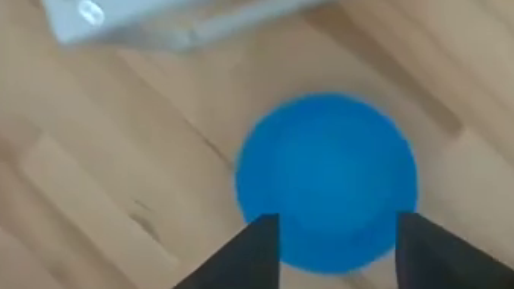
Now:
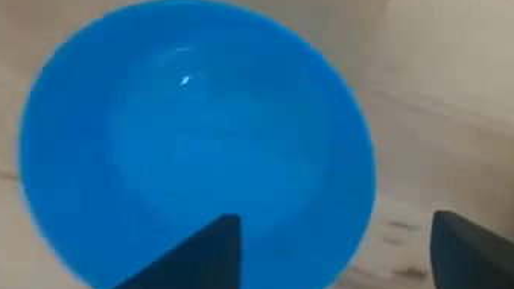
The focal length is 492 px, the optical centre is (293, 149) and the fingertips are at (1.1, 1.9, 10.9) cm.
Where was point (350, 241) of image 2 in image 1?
[370, 256]
